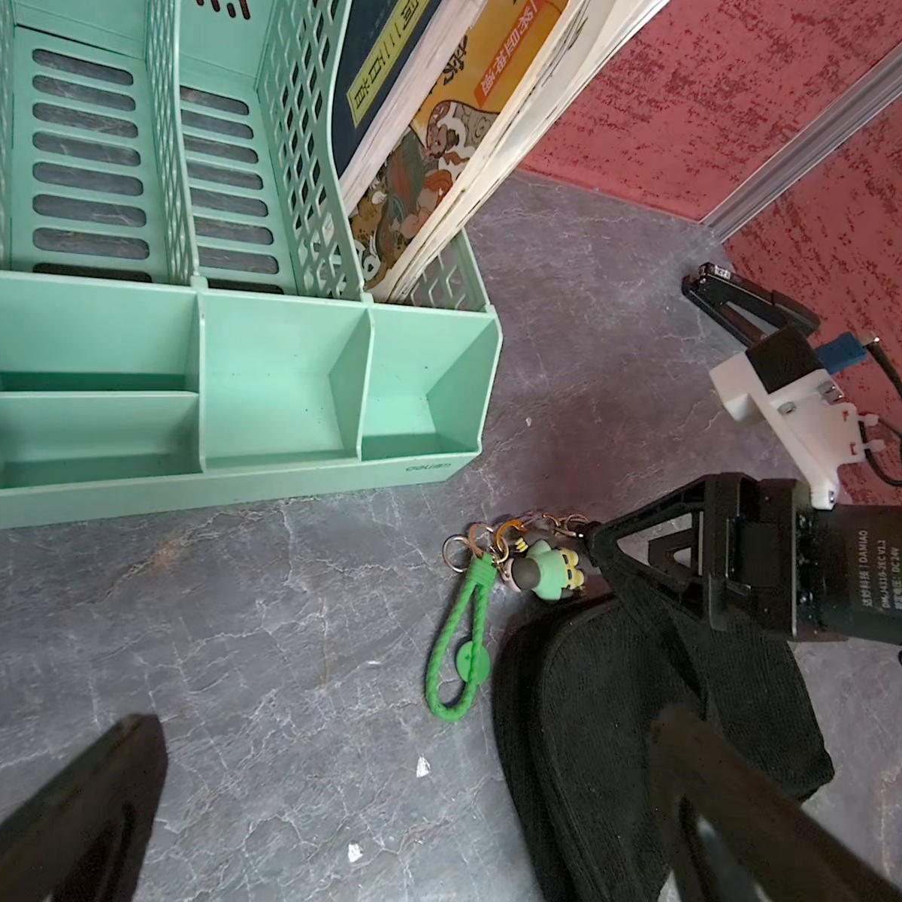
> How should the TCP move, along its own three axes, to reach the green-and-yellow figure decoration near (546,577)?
Right 9.0 cm, down 12.7 cm, forward 19.1 cm
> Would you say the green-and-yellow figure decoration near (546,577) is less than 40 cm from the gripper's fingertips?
Yep
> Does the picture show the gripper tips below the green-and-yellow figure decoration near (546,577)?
Yep
